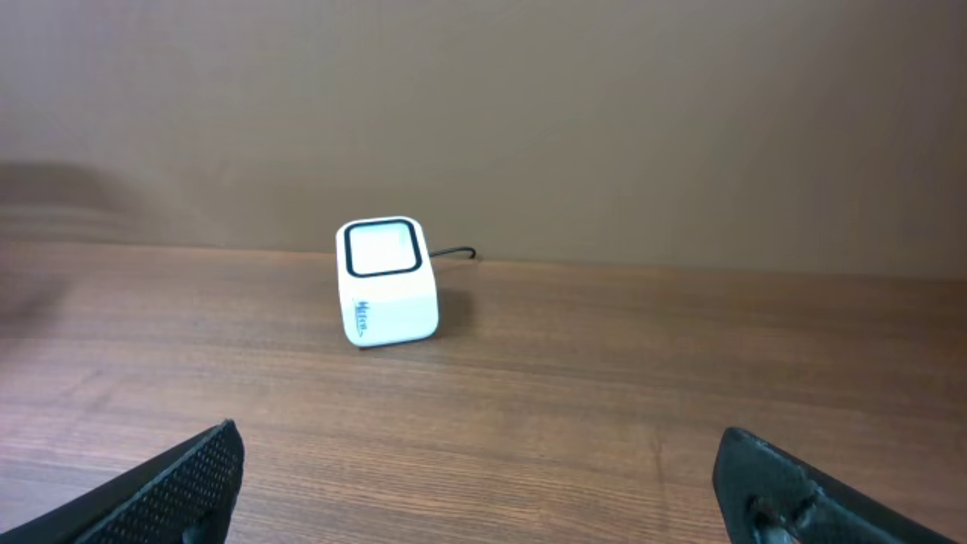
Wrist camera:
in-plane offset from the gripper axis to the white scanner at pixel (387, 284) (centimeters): left by 9, down by 13
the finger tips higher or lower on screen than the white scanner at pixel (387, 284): lower
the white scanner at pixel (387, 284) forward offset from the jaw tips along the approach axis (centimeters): 34
